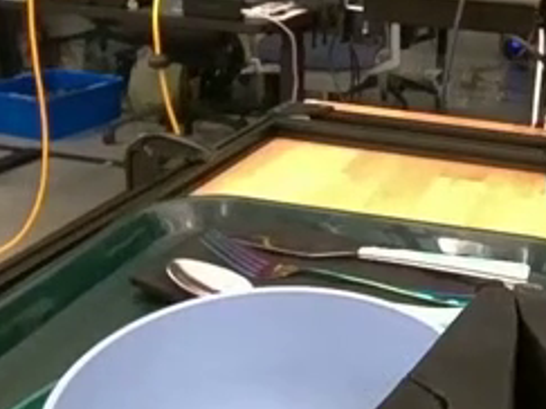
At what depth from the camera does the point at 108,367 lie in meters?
0.29

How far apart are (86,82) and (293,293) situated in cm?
392.5

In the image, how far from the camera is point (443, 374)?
72mm

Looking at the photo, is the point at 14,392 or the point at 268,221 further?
the point at 268,221

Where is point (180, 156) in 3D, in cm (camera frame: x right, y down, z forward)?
(-8.5, -4.7, 73.2)

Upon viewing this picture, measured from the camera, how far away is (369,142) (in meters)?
0.82

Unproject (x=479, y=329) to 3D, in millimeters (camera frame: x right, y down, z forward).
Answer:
(24, 15, 83)

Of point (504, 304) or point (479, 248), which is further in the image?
point (479, 248)

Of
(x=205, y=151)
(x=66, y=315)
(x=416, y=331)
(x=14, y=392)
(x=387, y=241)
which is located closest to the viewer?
(x=416, y=331)

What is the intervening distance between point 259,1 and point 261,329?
7.761ft

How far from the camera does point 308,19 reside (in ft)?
8.19

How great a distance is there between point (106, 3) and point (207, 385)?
2372 millimetres

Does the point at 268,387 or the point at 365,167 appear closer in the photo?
the point at 268,387

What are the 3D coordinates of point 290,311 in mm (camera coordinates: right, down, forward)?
(9, 48, 333)

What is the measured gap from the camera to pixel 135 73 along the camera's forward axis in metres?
4.01

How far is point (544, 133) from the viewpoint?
829mm

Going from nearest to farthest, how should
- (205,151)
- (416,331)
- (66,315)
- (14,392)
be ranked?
1. (416,331)
2. (14,392)
3. (66,315)
4. (205,151)

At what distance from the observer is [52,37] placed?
4322 mm

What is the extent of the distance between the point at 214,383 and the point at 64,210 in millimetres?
3078

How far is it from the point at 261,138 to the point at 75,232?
0.30 meters

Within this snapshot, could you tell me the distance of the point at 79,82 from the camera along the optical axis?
408.4 cm

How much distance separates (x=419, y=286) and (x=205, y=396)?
0.707 feet

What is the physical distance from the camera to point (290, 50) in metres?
2.43
